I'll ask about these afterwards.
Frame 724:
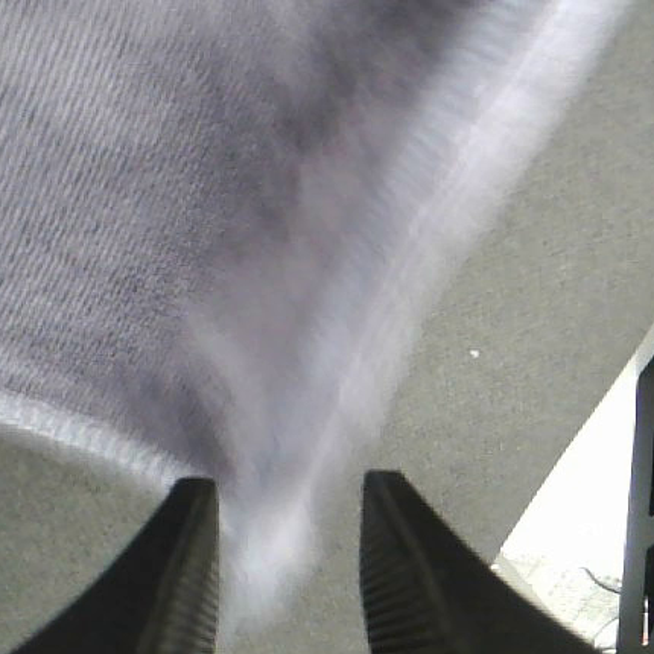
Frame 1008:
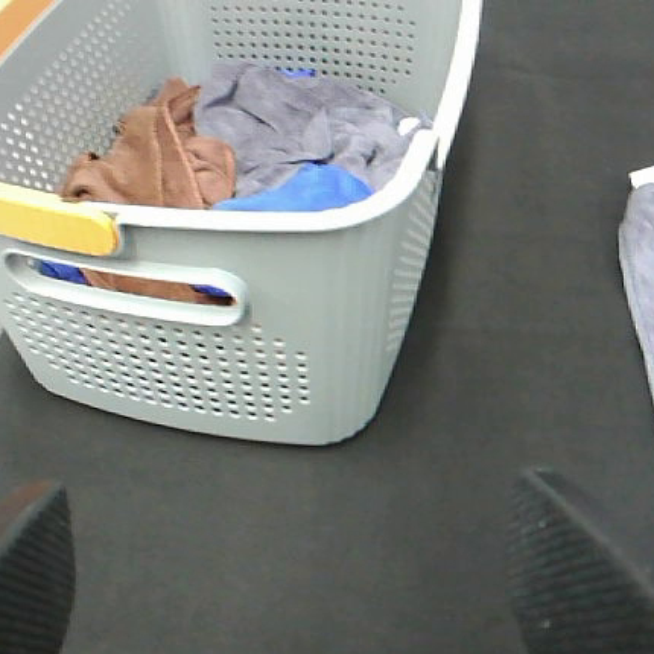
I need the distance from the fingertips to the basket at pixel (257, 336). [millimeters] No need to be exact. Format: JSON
{"estimate_mm": 241}
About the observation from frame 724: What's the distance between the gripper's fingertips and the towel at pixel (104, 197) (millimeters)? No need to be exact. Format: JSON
{"estimate_mm": 71}
